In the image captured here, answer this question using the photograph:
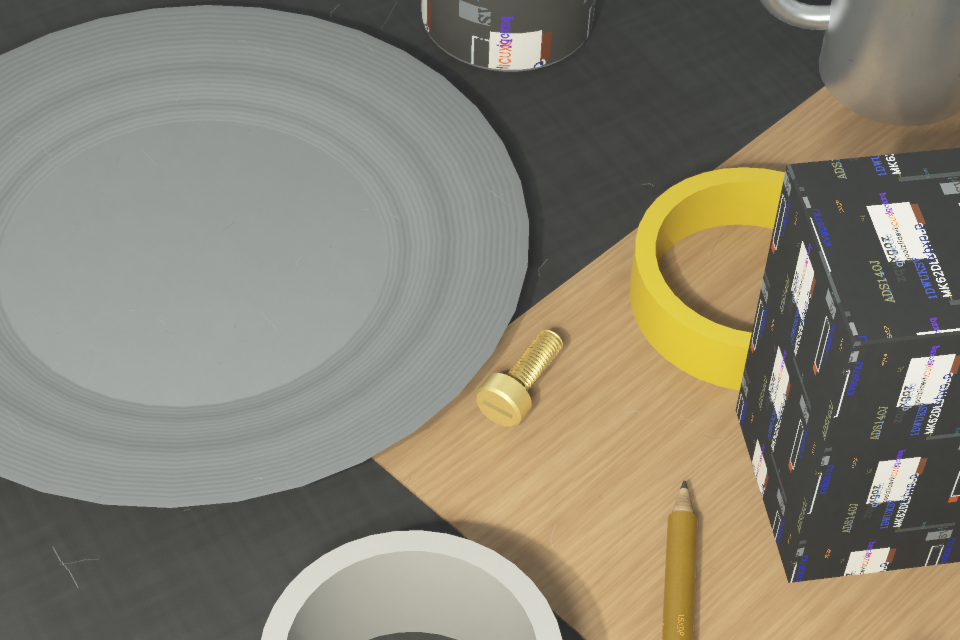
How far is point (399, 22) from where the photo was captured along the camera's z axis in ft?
2.72

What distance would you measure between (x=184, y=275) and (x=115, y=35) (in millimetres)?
127

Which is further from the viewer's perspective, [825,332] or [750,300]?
[750,300]

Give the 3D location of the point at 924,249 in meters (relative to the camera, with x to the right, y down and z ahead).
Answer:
(0.133, -0.021, 0.575)

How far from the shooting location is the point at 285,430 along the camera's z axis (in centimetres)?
66.9

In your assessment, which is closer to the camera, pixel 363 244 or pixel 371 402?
pixel 371 402

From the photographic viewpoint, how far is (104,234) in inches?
28.99

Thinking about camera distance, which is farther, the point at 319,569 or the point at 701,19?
the point at 701,19

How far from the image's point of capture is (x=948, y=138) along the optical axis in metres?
0.79

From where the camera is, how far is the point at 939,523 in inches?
24.90

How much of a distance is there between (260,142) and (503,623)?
25.4 centimetres

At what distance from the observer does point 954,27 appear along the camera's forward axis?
2.471 ft

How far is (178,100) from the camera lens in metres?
0.78

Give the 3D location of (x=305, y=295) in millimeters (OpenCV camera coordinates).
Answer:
(-65, -9, 719)

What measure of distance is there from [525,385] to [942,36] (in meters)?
0.23

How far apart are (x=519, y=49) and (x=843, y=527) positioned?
0.875 ft

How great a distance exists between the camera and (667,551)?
646 millimetres
